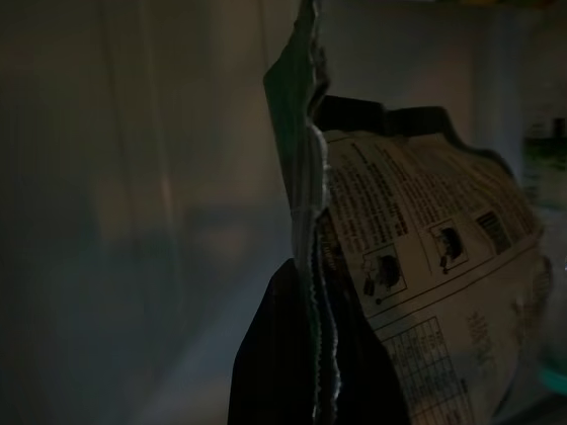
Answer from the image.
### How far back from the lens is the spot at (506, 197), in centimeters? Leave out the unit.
15.6

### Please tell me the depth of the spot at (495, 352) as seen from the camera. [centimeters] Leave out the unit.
12.6

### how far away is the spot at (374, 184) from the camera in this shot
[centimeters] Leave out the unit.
11.8

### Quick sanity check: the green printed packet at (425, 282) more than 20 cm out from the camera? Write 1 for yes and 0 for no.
0

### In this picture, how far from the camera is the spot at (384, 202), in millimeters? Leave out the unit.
117

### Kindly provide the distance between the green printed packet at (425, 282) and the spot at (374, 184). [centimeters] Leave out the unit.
3.1

